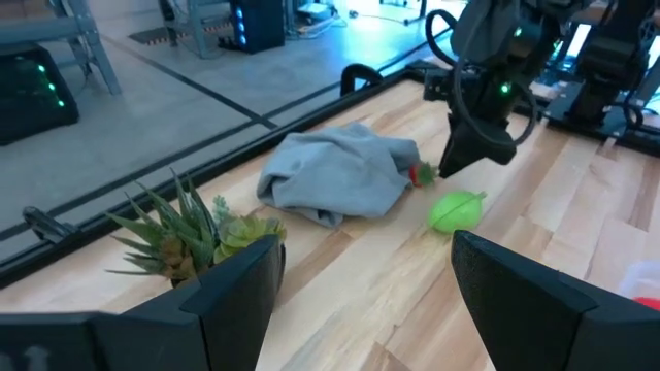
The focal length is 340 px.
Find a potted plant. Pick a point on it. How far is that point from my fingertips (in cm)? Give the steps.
Where the fingertips would meet: pixel (364, 247), depth ≈ 11.0 cm
Potted plant: pixel (193, 237), depth ≈ 27.4 cm
Forward = object depth − fingertip depth = 27.4 − 11.0 = 16.4 cm
Right of the fingertips ≈ -12.6 cm
Down from the fingertips ≈ 2.1 cm
Straight-line distance = √(forward² + right² + down²) = √(16.4² + (-12.6)² + 2.1²) = 20.8 cm
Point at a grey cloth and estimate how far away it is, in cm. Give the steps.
Pixel: (335, 169)
Opposite edges: (274, 153), (400, 193)
Span in the image = √((400 − 274)² + (193 − 153)²) = 132 px
True span ≈ 18.0 cm
Distance from the camera = focal length × true span ÷ span in the image = 340 × 18.0 ÷ 132 = 46.4 cm
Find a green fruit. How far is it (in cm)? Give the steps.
Pixel: (455, 214)
Opposite edges: (430, 211), (482, 211)
Span in the image = 482 − 430 = 52 px
True span ≈ 5.8 cm
Distance from the camera = focal length × true span ÷ span in the image = 340 × 5.8 ÷ 52 = 37.9 cm
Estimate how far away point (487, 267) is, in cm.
8.4
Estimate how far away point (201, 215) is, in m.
0.288
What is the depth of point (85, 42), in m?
2.508
